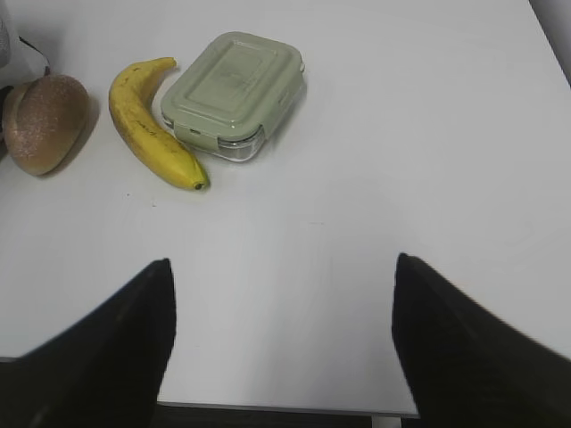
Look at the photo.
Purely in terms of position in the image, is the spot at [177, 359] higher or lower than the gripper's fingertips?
Lower.
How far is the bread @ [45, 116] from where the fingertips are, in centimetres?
Roughly 37.2 cm.
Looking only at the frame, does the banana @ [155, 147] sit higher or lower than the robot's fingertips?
Higher.
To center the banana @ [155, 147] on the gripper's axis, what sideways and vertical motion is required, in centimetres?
Left by 11.2 cm and down by 5.1 cm.
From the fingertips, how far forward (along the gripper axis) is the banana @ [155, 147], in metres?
Roughly 0.290 m.
